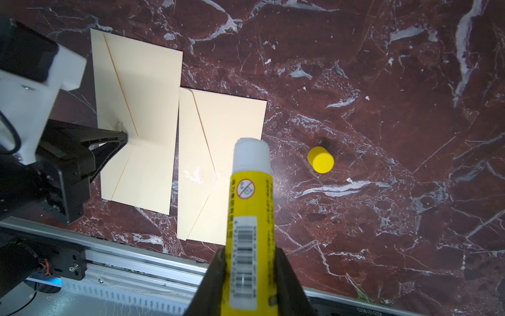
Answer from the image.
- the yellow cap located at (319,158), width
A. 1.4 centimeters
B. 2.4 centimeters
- B
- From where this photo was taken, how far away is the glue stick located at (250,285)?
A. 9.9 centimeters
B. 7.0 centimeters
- B
